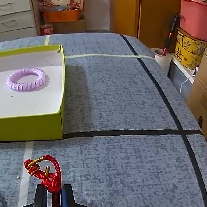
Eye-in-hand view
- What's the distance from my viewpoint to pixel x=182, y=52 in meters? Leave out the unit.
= 0.94
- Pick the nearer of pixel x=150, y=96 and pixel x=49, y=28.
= pixel x=150, y=96
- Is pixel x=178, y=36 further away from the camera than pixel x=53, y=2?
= no
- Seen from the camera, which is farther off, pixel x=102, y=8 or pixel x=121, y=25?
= pixel x=102, y=8
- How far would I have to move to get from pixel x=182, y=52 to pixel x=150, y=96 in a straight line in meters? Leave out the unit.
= 0.85
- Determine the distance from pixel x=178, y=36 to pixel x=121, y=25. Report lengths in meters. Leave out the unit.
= 0.44
